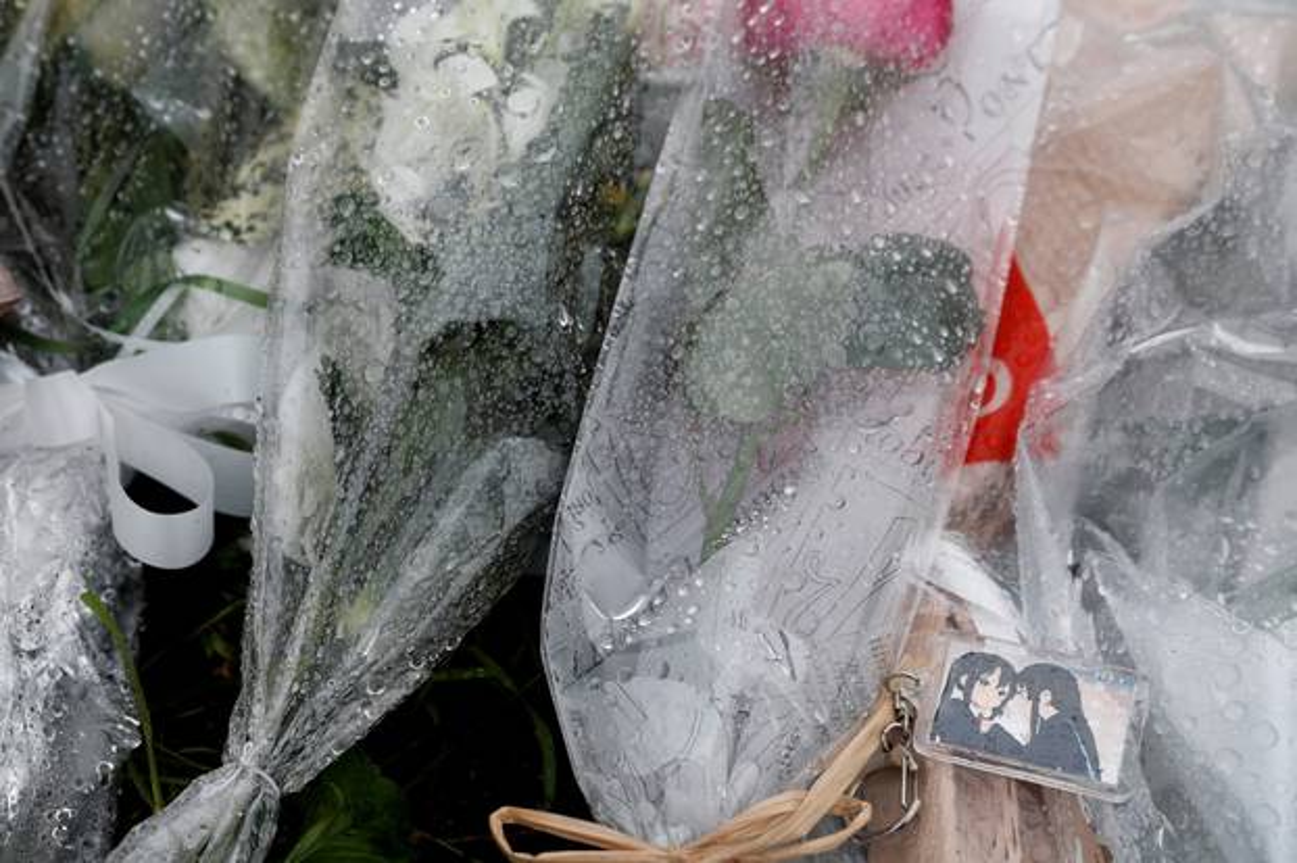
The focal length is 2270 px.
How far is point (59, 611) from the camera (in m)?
0.583
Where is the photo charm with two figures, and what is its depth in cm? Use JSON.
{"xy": [1035, 718], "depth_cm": 54.0}
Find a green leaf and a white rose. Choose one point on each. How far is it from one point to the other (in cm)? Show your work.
Green leaf: pixel (828, 322), depth ~ 56.4 cm
White rose: pixel (436, 144), depth ~ 57.8 cm
Difference across the image ~ 10.9 cm
Depth difference = 57.8 - 56.4 = 1.4 cm
Straight-line distance = sqrt(difference across the image**2 + depth difference**2) = sqrt(10.9**2 + 1.4**2) = 11.0 cm
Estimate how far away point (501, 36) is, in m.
0.583
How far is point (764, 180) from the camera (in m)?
0.569
